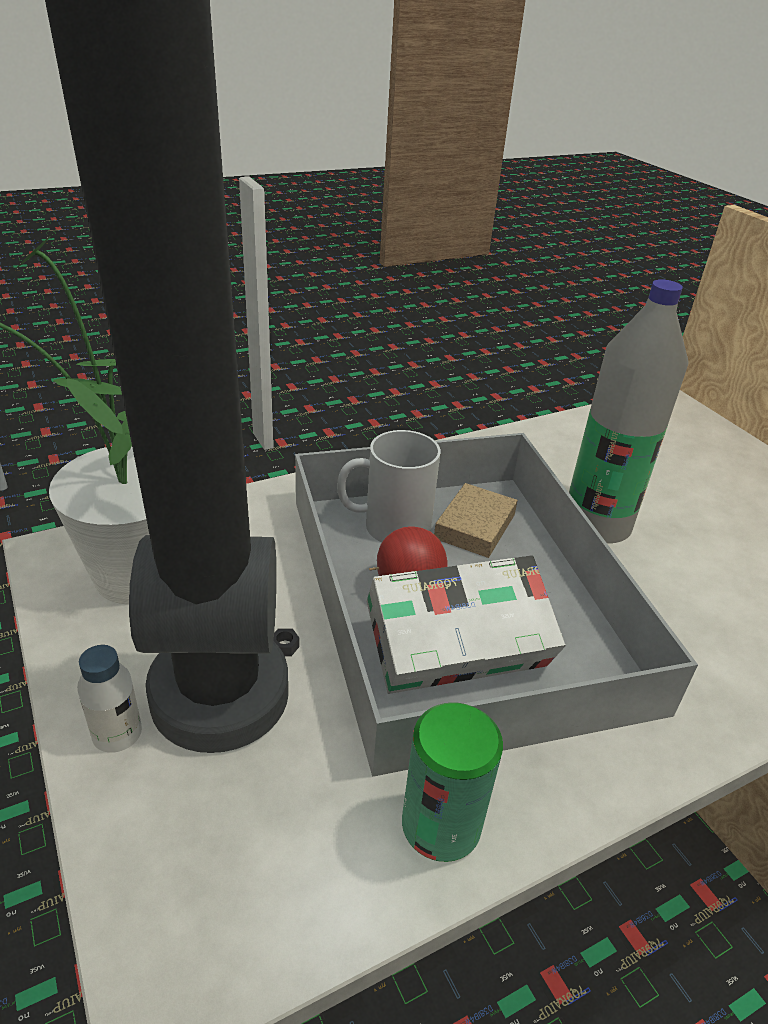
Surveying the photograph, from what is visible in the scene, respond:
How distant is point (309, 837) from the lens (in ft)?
2.002

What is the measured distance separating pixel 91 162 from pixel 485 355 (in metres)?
2.757

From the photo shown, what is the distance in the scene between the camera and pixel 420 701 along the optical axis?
2.365 feet

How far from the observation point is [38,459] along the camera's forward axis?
2.291 m

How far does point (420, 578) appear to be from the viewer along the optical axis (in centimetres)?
73.5

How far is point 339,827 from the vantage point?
0.619 m

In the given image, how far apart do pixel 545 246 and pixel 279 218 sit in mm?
1500

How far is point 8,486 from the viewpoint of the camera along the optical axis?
7.143ft

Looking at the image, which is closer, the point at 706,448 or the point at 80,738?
the point at 80,738

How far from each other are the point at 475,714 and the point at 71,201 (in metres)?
4.586

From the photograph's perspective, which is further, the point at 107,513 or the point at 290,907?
the point at 107,513

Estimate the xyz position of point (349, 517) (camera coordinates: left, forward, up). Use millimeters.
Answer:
(43, 938, -7)

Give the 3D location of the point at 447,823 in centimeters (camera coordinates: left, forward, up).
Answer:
(-4.7, 56.2, -23.2)

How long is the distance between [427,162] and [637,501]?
3105 mm

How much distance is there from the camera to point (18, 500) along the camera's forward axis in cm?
212.9

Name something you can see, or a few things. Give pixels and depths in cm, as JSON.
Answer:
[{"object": "bottle", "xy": [630, 414], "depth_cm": 82.3}, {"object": "box", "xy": [475, 520], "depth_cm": 90.7}]

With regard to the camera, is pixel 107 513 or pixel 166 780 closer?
pixel 166 780

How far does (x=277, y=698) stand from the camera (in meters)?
0.678
